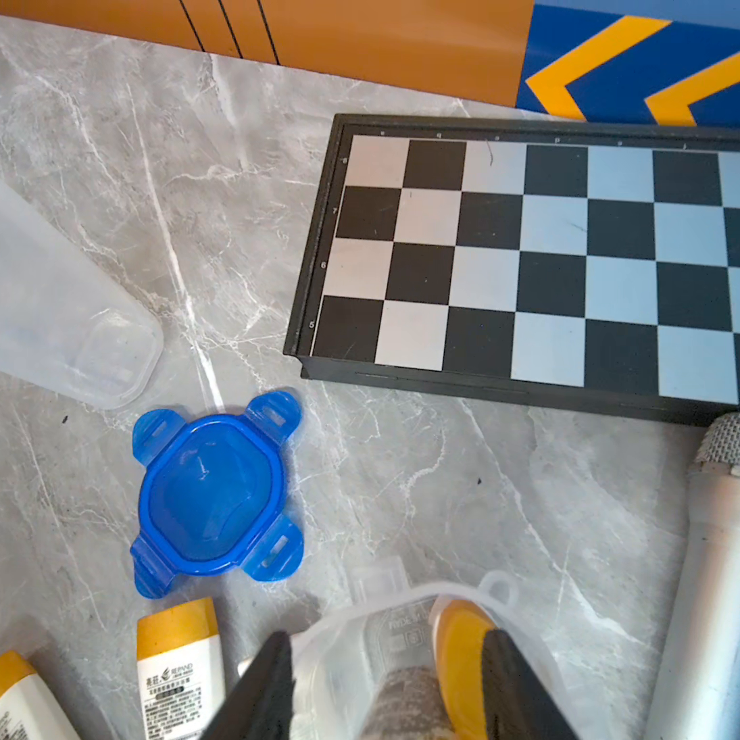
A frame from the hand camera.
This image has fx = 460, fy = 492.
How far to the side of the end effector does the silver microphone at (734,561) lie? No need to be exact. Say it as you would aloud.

six inches right

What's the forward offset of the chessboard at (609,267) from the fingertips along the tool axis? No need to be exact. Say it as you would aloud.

seven inches

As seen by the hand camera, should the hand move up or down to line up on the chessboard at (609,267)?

up

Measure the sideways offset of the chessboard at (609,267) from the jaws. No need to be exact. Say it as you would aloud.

five inches right

